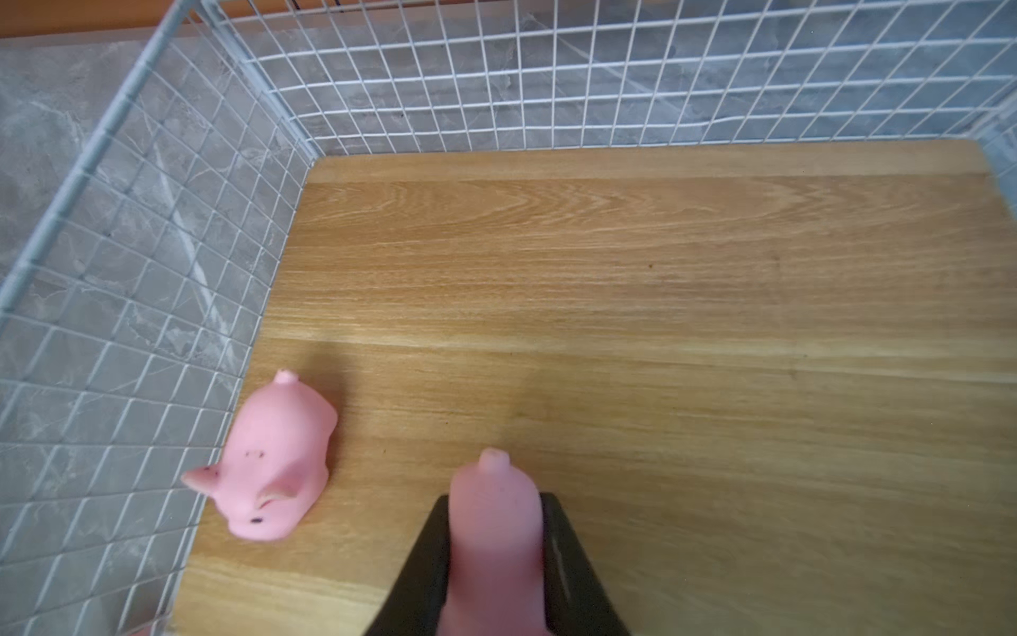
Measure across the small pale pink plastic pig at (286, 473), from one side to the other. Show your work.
Actual size ≈ 3.5 cm
Opposite edges: (232, 427), (316, 498)
Size in pixels = √((316 − 232)² + (498 − 427)²) = 110 px
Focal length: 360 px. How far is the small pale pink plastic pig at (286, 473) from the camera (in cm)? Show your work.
Distance = focal length × actual size / size in pixels = 360 × 3.5 / 110 = 11.5 cm
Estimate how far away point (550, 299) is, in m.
0.14
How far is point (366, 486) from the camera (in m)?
0.13
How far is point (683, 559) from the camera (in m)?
0.11
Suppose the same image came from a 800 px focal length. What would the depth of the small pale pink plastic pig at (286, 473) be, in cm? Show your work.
Distance = focal length × actual size / size in pixels = 800 × 3.5 / 110 = 25.5 cm
